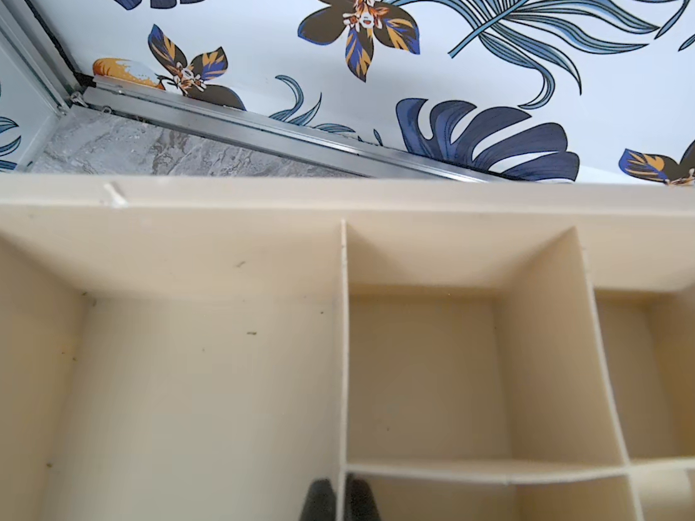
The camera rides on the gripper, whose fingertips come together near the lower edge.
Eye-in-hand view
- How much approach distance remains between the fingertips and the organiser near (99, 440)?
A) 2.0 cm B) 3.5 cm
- B
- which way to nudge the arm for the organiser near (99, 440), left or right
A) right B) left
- B
